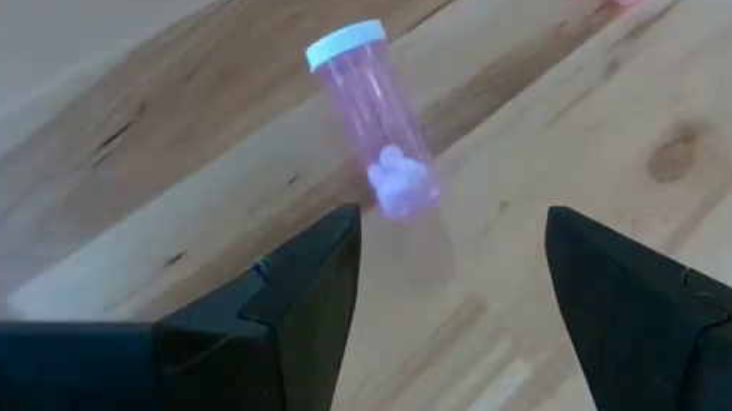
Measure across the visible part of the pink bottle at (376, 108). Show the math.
Physical size ~ 6.9 cm
Endpoints: (337, 30), (426, 207)
Size in the image = sqrt((426 - 337)**2 + (207 - 30)**2) = 198 px
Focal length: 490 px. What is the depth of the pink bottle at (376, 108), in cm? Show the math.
Depth = focal length * physical size / size in the image = 490 * 6.9 / 198 = 17.1 cm
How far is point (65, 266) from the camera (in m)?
0.141
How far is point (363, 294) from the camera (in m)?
0.166
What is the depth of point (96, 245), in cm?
14.4
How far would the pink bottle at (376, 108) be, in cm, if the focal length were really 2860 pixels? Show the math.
Depth = focal length * physical size / size in the image = 2860 * 6.9 / 198 = 99.7 cm
